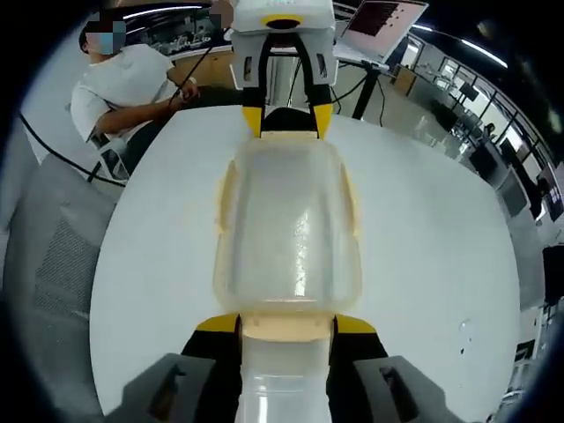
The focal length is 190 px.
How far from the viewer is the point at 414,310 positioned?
0.593ft

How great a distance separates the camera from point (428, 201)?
0.883ft

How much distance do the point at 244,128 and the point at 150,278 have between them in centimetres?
28.7

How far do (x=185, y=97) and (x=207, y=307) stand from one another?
757 millimetres

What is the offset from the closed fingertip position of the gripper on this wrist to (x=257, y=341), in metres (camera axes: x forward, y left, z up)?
(0.031, 0.036, -0.061)

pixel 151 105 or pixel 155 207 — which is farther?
pixel 151 105

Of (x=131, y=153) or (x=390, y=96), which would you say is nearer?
(x=131, y=153)

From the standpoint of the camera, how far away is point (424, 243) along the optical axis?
0.227 m

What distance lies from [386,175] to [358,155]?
62mm

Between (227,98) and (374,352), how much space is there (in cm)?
84.8

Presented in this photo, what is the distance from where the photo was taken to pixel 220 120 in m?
0.314

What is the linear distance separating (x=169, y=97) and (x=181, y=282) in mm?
722

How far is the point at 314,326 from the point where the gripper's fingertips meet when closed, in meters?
0.025

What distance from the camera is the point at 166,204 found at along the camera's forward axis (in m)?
0.219

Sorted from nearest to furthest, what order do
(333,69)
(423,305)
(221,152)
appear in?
1. (333,69)
2. (423,305)
3. (221,152)

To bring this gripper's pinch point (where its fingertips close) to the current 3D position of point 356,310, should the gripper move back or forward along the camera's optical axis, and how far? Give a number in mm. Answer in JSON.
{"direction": "forward", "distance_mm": 52}

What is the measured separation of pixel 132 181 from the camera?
0.764 feet

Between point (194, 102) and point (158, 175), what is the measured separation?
54.6 centimetres

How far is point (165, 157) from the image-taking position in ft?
0.853

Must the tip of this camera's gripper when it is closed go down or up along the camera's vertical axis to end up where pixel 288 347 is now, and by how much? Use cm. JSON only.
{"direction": "down", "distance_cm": 6.8}

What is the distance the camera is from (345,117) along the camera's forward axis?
1.166 ft

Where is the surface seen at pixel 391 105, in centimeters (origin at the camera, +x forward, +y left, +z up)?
(226.6, -184.9, 204.2)

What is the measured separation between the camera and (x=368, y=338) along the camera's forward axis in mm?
74

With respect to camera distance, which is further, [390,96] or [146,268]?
[390,96]

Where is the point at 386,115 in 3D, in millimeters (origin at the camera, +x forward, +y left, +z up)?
(2012, -1481, 1580)

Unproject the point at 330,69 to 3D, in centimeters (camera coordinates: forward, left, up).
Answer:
(12.4, -4.4, 14.6)

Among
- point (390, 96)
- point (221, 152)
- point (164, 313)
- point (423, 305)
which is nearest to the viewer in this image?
point (164, 313)
